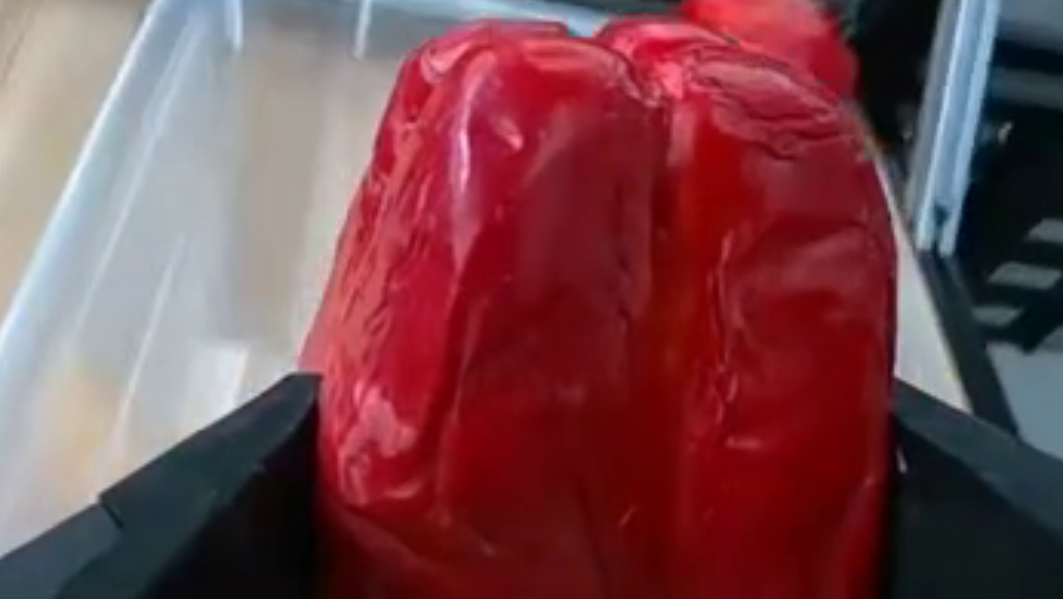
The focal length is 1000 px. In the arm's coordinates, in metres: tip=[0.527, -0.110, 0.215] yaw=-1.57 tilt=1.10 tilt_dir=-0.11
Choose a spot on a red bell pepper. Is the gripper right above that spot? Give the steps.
Red bell pepper: pixel (603, 385)
Where the gripper would land: (592, 427)
Offset right in the picture ≈ -0.005 m
Offset up in the picture ≈ -0.008 m (measured in the arm's xy plane; from this camera angle, the point appears above the landing spot)
Picture right, in the arm's axes = (cos(yaw), sin(yaw)) = (cos(-1.57), sin(-1.57)) = (0.001, -1.000)
Picture up, in the arm's axes = (-sin(yaw), cos(yaw)) = (1.000, 0.001)
Move = offset right * picture right + offset up * picture up = -0.005 * (0.001, -1.000) + (-0.008) * (1.000, 0.001) = (-0.008, 0.005) m
New position = tip + move = (0.527, -0.110) + (-0.008, 0.005) = (0.519, -0.105) m
Length of the move = sqrt((-0.008)^2 + 0.005^2) = 0.009 m
Lined up (within 0.02 m)? 0.009 < 0.02, so yes
